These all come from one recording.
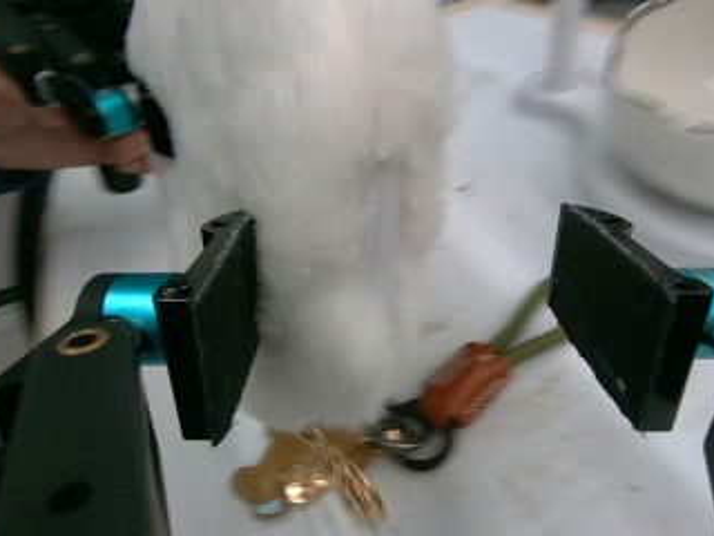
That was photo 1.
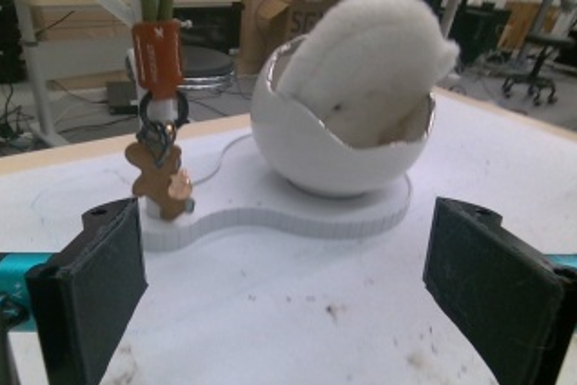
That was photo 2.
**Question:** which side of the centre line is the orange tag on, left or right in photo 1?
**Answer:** right

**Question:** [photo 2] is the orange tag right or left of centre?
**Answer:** left

